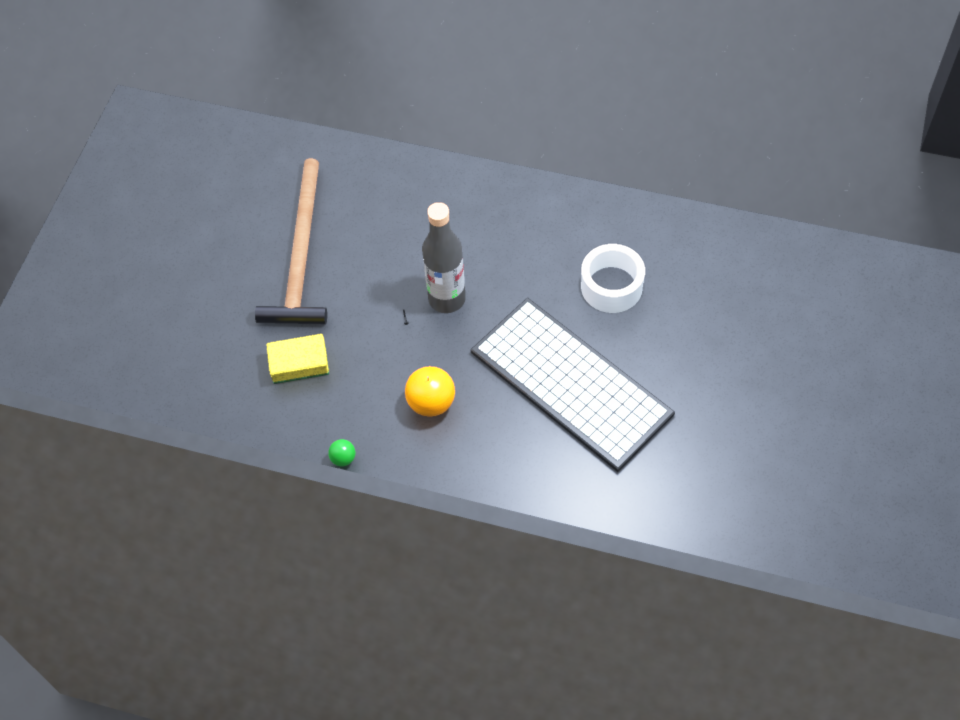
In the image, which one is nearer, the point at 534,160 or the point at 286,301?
the point at 286,301

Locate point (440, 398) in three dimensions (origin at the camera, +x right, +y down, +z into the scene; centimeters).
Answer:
(-5.8, 5.7, 204.7)

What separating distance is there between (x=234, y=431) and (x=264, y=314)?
0.646 feet

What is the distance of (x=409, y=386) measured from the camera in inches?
81.03

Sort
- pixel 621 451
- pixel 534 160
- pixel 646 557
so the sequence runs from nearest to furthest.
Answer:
pixel 646 557
pixel 621 451
pixel 534 160

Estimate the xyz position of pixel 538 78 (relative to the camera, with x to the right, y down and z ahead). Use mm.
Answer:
(152, -729, 3589)

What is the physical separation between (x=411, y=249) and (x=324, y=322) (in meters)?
0.197

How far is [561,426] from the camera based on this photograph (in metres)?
2.078

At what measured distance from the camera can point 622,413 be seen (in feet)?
6.788

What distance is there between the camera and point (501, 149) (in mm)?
3477

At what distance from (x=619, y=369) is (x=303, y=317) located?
498mm

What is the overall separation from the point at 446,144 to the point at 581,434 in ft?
5.226

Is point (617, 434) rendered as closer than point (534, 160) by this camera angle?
Yes

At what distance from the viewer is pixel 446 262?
2067 mm

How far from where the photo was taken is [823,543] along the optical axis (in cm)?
197.3

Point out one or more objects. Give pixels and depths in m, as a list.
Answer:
- hammer (298, 262): 2.215 m

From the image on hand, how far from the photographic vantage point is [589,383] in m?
2.096

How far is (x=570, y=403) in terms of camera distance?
2083 millimetres
